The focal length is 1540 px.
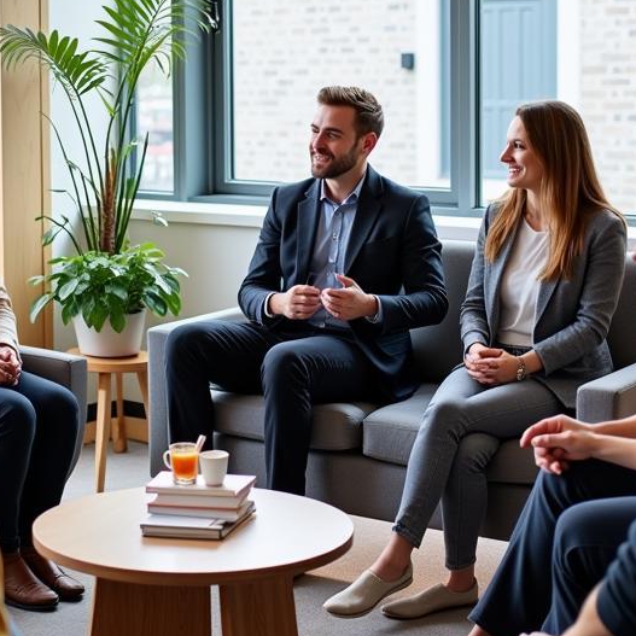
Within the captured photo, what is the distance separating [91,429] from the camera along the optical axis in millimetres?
5891

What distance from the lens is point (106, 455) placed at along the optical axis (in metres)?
5.48

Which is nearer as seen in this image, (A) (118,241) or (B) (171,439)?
(B) (171,439)

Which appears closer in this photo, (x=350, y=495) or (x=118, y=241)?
(x=350, y=495)

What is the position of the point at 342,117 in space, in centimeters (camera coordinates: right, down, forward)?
(7, -58, 447)

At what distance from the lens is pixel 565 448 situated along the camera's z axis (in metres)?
2.88

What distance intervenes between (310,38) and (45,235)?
1.24 metres

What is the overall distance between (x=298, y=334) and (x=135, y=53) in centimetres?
143

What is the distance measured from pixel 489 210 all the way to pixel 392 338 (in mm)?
453

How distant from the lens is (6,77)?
5437 mm

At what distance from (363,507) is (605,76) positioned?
1.85 metres

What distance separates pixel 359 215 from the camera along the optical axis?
449 centimetres

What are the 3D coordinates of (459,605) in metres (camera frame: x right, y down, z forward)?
(0.36, 0.73, 3.95)

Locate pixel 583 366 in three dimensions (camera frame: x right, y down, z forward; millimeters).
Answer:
(689, 125, 4052)

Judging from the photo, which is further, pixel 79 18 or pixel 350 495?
pixel 79 18

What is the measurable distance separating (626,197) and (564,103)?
1.12 meters

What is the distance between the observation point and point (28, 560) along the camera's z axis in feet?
13.5

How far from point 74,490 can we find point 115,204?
1.09m

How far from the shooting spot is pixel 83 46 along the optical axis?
19.3 ft

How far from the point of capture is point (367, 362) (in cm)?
432

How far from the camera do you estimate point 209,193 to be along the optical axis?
6.15m
